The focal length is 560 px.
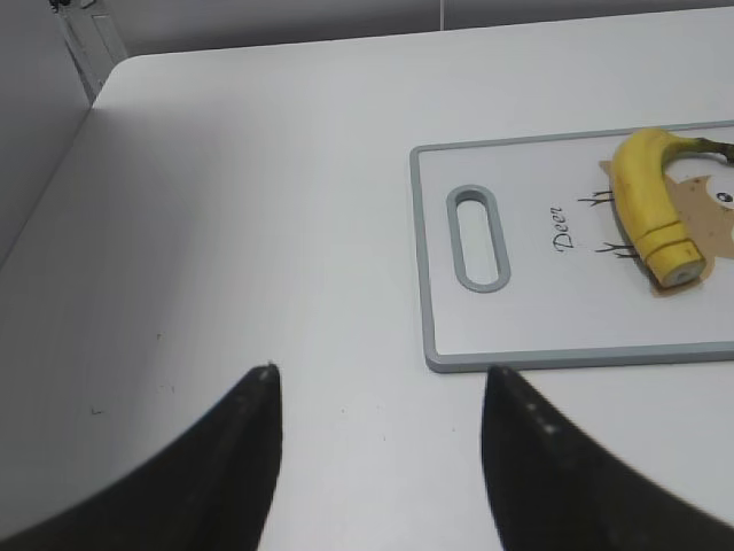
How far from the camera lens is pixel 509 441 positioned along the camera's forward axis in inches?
3.91

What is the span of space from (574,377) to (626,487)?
31.1 centimetres

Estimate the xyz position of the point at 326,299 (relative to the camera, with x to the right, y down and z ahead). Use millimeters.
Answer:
(-33, 32, 425)

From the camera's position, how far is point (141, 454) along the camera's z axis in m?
0.360

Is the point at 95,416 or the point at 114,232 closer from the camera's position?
the point at 95,416

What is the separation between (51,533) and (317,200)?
0.441 metres

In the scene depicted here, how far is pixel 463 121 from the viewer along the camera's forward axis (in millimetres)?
549

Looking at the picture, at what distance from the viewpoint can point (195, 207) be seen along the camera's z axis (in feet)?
1.657

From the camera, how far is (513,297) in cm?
40.4

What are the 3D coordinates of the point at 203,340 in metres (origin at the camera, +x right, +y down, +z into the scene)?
(-0.122, 0.061, 0.412)

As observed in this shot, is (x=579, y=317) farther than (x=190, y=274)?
No

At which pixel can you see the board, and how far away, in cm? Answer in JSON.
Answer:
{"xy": [505, 333], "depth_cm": 38.7}

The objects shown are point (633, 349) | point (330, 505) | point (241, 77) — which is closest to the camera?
point (330, 505)

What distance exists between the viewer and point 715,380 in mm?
357

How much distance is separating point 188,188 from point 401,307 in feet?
0.792

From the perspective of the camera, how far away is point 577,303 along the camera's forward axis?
1.301 ft

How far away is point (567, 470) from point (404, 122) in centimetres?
50.4

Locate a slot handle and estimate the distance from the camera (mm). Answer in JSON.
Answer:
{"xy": [477, 239], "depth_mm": 445}

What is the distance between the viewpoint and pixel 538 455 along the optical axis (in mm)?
85
